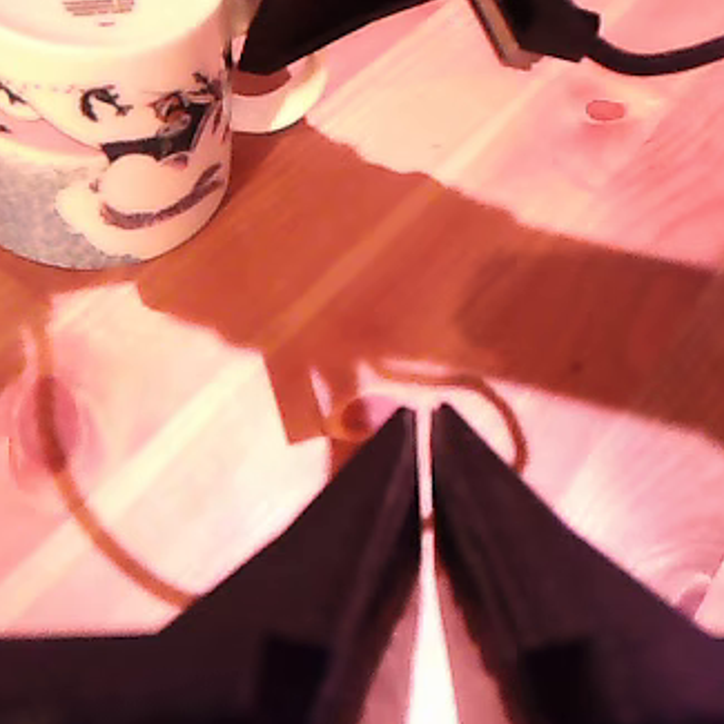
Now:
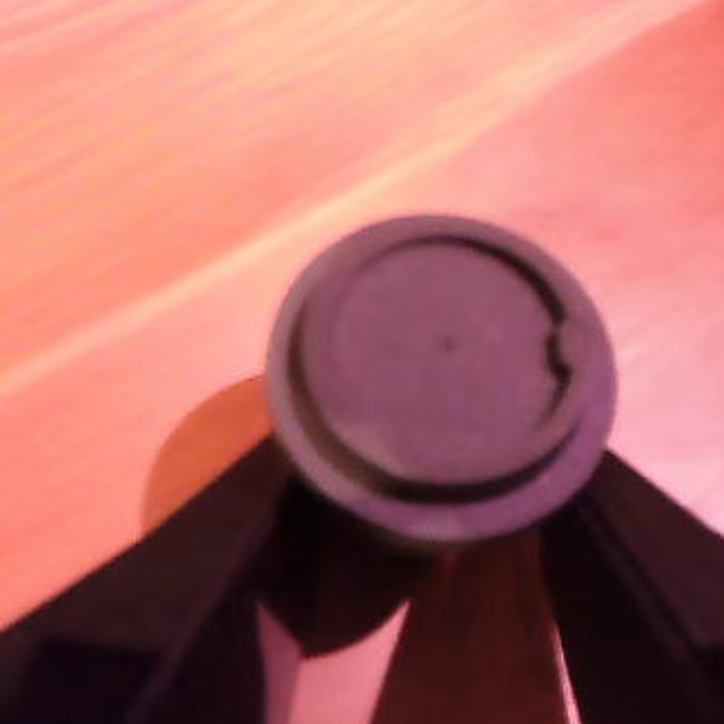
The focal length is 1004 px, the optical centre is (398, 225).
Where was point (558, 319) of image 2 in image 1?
out of view
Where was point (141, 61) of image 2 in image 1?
out of view
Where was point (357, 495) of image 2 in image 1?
out of view
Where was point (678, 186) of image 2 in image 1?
out of view
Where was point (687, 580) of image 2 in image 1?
on the gripper
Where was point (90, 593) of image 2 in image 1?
on the gripper
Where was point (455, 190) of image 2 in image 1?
out of view
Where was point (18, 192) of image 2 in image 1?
out of view
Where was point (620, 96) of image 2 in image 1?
out of view
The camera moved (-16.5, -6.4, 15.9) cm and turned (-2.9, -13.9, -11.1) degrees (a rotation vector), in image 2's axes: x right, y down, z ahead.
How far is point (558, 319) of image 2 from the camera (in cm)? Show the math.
Match in image 1: out of view, so can't triangulate
Estimated depth ~ 10.6 cm
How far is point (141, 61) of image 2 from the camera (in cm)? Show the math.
Match in image 1: out of view, so can't triangulate
Estimated depth ~ 17.2 cm
